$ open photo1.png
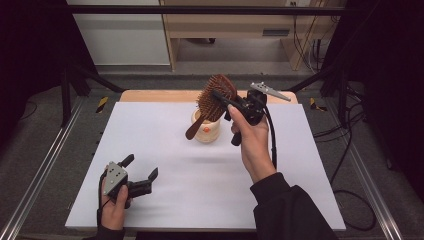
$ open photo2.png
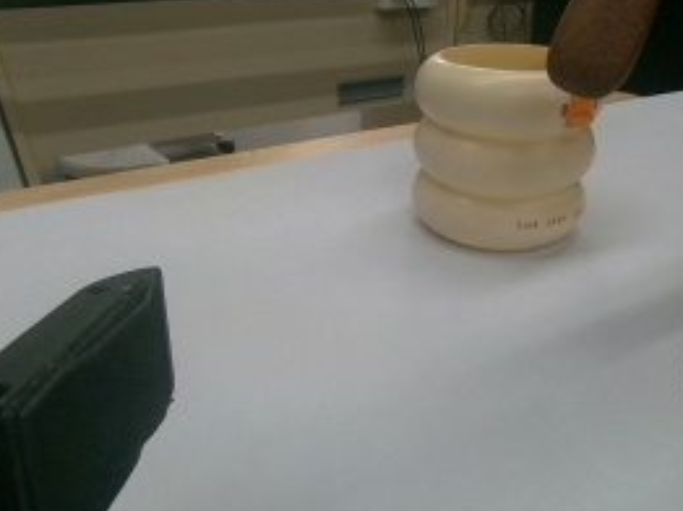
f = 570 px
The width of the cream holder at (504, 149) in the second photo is 0.09 m.
